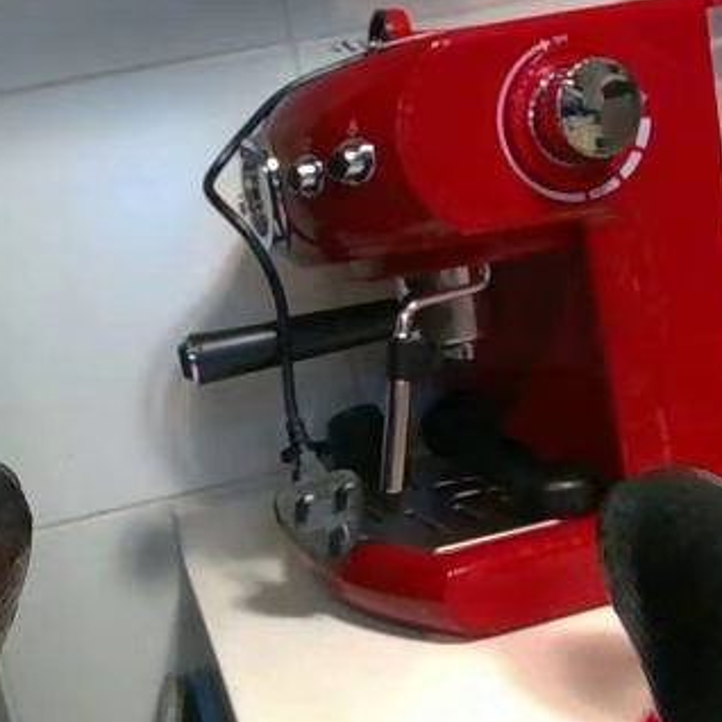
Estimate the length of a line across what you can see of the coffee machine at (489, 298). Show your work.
True size ≈ 27.0 cm
Edges: (478, 26), (504, 630)
Size in pixels = √((504 - 478)² + (630 - 26)²) = 605 px
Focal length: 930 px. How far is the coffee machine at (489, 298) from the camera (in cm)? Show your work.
Distance from the camera = focal length × true size / size in pixels = 930 × 27.0 / 605 = 41.5 cm
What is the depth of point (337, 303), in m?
0.55
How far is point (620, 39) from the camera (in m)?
0.40
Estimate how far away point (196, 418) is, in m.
0.62
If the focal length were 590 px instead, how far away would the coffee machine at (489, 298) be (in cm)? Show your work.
Distance from the camera = focal length × true size / size in pixels = 590 × 27.0 / 605 = 26.3 cm
